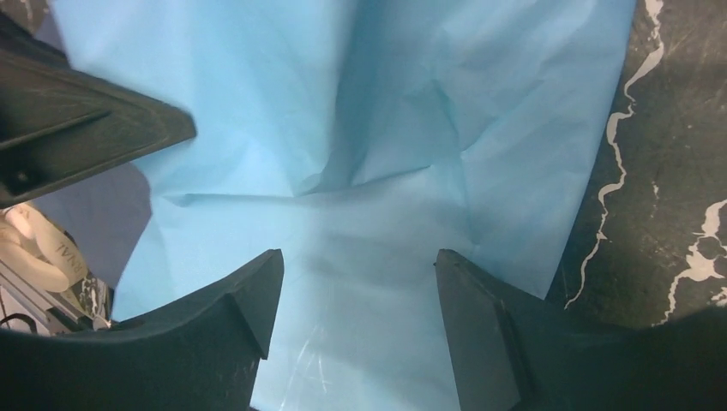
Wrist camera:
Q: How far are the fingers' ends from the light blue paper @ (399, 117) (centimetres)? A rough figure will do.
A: 6 cm
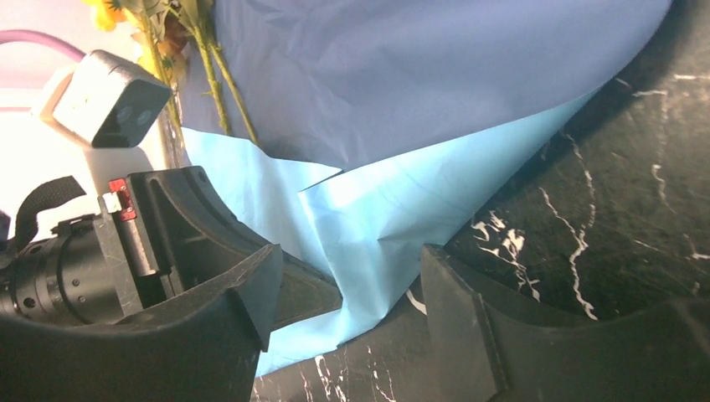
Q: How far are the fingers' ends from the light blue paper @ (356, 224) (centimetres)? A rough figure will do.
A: 3 cm
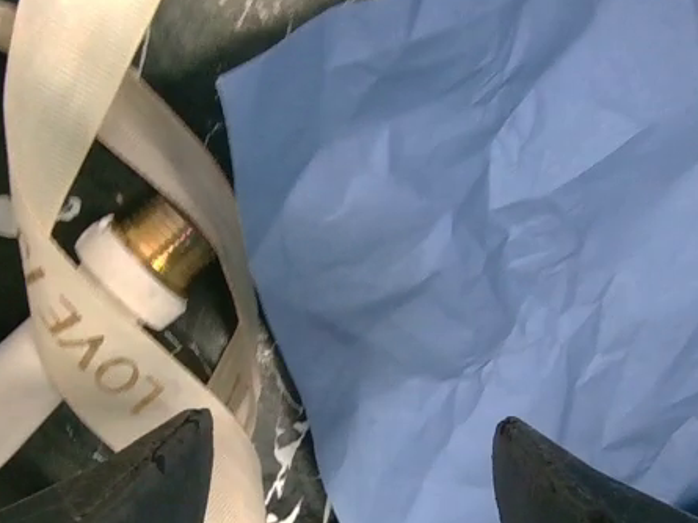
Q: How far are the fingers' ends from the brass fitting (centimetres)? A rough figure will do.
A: 6 cm
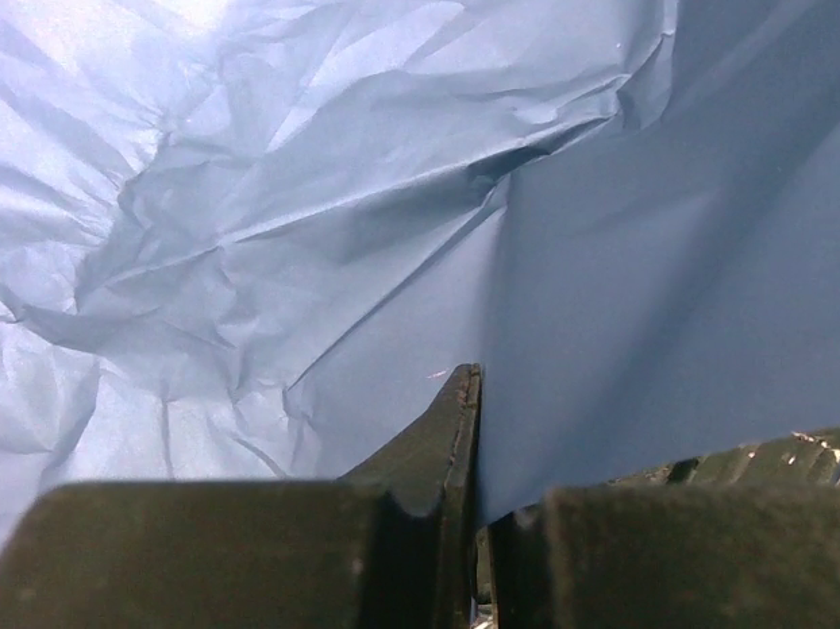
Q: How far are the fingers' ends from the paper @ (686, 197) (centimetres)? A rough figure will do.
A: 8 cm
